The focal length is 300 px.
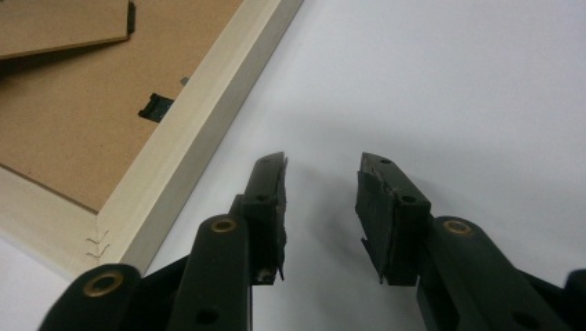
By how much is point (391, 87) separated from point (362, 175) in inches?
2.86

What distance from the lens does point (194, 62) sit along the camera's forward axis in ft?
0.521

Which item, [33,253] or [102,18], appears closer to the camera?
[33,253]

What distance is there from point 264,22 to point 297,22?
1.26 inches

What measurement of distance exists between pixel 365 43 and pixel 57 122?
17.2 centimetres

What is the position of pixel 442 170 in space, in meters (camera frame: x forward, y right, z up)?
(0.127, 0.064, -0.002)

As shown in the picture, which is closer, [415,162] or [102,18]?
[415,162]

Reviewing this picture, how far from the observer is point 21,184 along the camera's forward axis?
0.141 m

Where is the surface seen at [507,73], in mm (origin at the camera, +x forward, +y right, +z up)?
(141, 102, 43)

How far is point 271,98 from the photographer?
16.0 centimetres

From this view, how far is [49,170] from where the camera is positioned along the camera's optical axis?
0.476 feet

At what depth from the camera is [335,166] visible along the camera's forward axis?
0.448ft

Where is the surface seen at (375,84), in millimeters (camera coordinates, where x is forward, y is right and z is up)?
(152, 42, 41)

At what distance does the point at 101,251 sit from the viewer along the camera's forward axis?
117 mm

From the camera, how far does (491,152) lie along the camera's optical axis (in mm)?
126

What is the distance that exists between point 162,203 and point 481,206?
12.9 centimetres

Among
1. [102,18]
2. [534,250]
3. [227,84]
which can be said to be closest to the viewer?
[534,250]

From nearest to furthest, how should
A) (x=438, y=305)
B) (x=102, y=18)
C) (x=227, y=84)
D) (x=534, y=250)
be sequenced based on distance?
(x=438, y=305), (x=534, y=250), (x=227, y=84), (x=102, y=18)

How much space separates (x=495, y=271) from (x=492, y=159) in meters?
0.088

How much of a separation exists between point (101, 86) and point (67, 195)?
64 mm

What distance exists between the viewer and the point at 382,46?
6.38 inches

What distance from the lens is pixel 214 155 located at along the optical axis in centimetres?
15.1

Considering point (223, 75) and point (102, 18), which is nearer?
point (223, 75)
